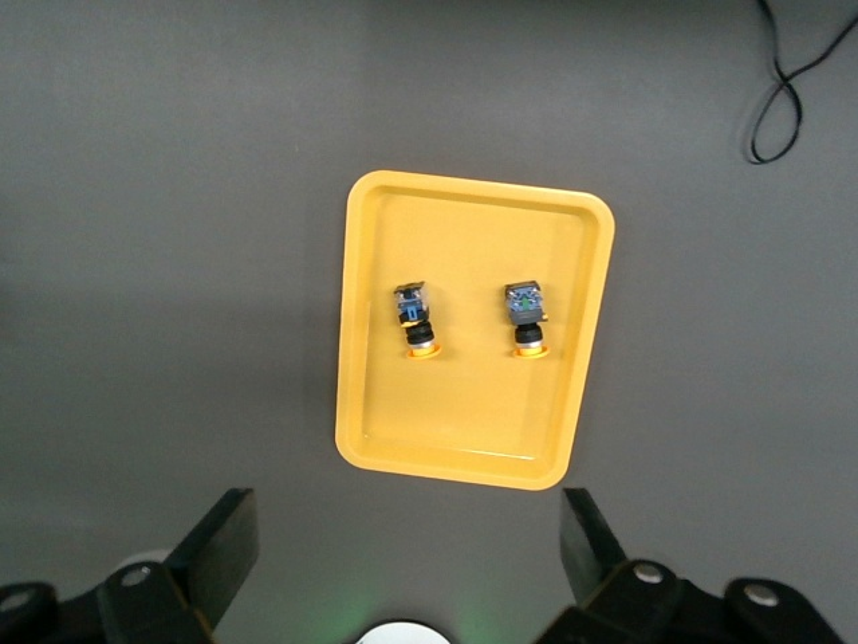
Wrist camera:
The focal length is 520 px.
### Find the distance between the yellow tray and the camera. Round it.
approximately 60 cm

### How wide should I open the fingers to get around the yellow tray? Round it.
approximately 27 cm

